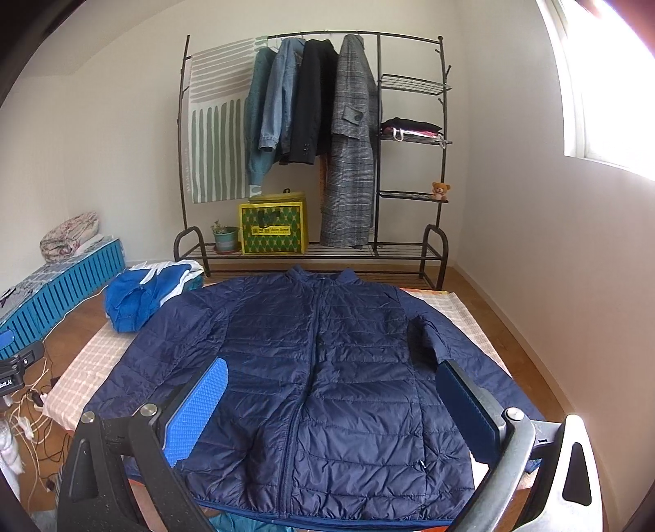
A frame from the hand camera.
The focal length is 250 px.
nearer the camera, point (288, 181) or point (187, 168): Point (187, 168)
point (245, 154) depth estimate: 0.946 m
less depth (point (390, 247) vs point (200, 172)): Point (200, 172)
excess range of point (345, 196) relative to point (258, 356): 0.572 m
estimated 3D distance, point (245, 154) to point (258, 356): 0.866 m
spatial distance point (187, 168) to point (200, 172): 0.096 m
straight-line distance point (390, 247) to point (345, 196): 0.505 m
